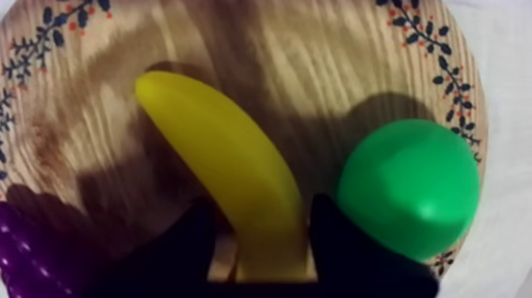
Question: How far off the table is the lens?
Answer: Approximately 12.6 cm

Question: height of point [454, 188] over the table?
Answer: Approximately 5.4 cm

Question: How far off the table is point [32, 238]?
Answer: Approximately 2.6 cm

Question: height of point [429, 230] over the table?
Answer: Approximately 5.6 cm

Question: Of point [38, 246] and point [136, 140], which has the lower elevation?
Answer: Point [136, 140]

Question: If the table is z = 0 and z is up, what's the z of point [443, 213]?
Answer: Approximately 5.6 cm

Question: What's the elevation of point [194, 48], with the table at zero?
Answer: Approximately 0.0 cm

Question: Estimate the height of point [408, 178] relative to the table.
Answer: Approximately 4.7 cm

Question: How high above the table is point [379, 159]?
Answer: Approximately 3.7 cm

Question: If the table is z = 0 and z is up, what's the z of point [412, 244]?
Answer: Approximately 5.4 cm

